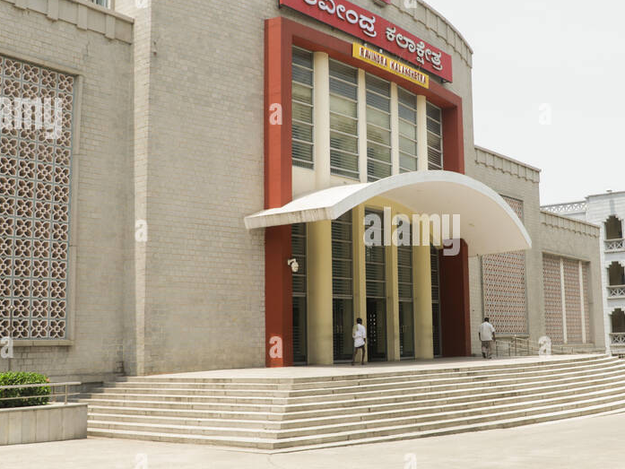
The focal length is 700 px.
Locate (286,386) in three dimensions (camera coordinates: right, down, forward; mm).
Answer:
(-518, 3205, 14694)

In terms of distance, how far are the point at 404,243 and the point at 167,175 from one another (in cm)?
1027

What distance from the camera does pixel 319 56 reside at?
2404 cm

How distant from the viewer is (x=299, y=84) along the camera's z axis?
23650mm

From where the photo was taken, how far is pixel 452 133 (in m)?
29.2

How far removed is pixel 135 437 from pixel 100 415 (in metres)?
2.16

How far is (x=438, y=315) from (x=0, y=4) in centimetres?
1846

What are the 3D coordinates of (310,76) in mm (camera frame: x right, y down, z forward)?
(18, -5284, 24015)

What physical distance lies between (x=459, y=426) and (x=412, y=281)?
42.3 ft

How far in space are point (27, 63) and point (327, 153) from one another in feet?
29.9

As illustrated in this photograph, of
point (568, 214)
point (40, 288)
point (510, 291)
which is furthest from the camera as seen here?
point (568, 214)

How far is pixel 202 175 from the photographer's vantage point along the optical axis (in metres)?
20.6

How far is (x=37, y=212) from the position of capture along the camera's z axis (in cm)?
1820

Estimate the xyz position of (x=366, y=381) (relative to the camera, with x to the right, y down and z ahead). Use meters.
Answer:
(1.26, 3.41, 15.99)

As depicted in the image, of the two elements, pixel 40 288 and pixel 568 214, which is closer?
pixel 40 288

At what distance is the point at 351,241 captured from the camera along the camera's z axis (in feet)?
82.5

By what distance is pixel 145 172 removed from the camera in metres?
19.6

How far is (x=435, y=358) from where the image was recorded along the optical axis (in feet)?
89.2

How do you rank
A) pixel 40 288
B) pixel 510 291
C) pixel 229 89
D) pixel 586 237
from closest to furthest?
pixel 40 288 → pixel 229 89 → pixel 510 291 → pixel 586 237

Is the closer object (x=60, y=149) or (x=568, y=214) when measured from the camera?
(x=60, y=149)

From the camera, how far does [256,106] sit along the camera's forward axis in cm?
2213

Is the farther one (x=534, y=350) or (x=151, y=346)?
(x=534, y=350)

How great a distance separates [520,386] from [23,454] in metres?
11.7
